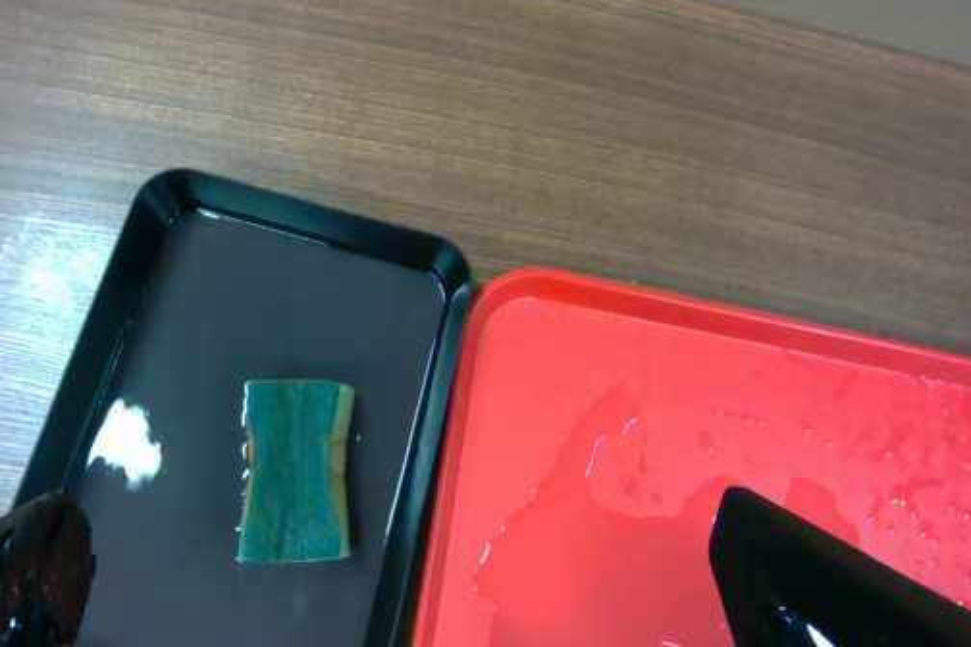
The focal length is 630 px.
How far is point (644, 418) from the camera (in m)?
0.37
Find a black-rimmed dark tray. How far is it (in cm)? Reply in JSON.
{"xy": [266, 287], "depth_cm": 36.8}
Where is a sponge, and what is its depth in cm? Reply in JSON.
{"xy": [295, 409], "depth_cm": 32.4}
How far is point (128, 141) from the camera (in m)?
0.39
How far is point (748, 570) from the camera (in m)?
0.09
